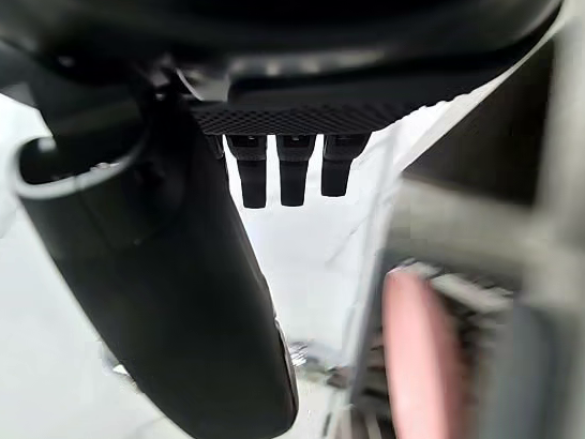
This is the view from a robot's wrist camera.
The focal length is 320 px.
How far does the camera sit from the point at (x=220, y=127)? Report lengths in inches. About 3 in
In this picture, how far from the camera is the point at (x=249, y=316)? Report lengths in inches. About 3 in
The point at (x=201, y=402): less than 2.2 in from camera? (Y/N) N
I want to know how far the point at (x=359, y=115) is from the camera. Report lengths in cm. About 7 cm
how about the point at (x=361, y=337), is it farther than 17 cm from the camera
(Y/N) Y
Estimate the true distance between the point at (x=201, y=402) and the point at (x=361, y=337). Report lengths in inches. About 14 in
